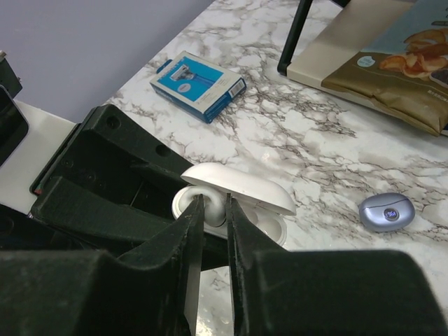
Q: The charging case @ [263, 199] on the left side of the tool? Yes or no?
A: no
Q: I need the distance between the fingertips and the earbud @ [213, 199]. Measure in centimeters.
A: 0.3
